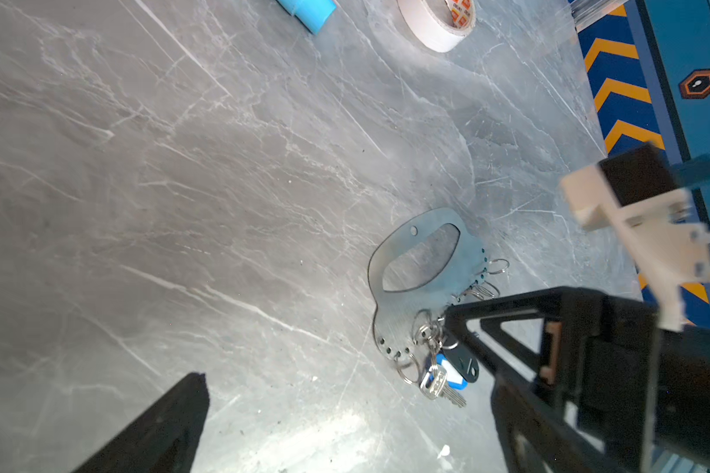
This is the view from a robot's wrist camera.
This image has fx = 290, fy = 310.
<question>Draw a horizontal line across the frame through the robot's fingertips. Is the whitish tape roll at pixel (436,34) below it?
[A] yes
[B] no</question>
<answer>B</answer>
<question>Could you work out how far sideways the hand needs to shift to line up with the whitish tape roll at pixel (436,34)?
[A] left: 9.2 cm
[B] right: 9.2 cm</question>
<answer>B</answer>
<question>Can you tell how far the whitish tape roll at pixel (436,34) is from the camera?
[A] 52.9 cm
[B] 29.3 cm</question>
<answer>B</answer>
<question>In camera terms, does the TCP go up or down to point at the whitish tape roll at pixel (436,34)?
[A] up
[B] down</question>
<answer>A</answer>
